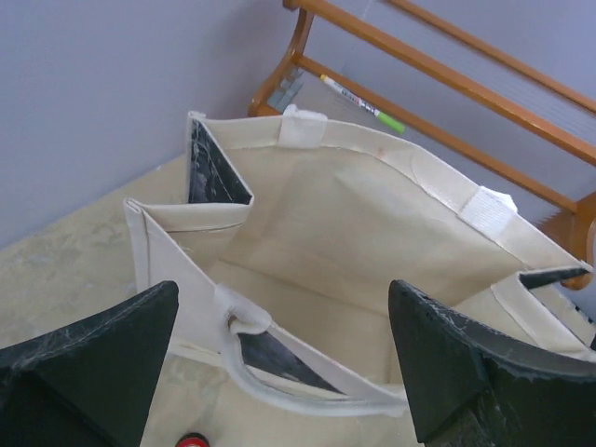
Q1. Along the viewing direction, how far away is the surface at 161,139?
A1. 53.5 cm

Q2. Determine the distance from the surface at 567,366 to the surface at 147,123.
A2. 52.7 cm

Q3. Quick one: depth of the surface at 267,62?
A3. 58.4 cm

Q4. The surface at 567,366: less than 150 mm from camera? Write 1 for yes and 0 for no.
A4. 1

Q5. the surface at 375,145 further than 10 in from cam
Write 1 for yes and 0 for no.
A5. 1

